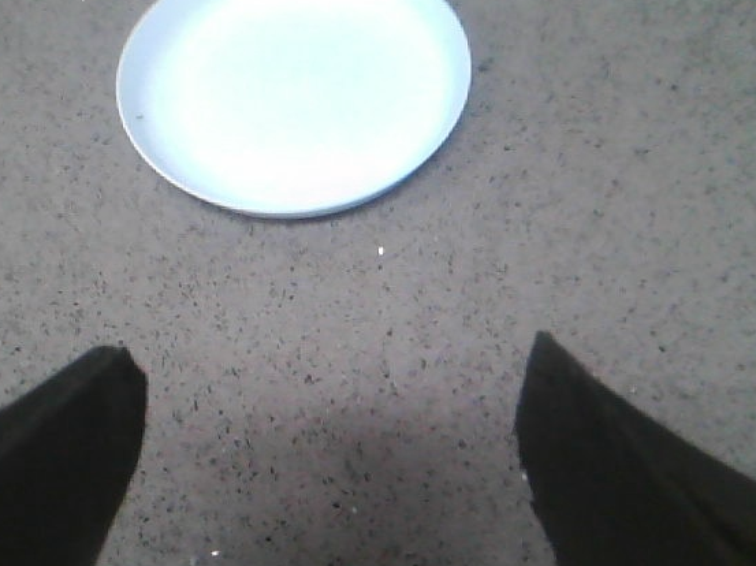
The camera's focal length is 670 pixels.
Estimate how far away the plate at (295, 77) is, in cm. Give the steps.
Physical size ~ 18.4 cm
Opposite edges: (116, 82), (469, 82)
Size in pixels = 469 - 116 = 353 px
Depth = focal length * physical size / size in pixels = 670 * 18.4 / 353 = 34.9 cm
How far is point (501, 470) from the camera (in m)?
0.266
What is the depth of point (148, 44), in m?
0.373
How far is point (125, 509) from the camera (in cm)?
26.8
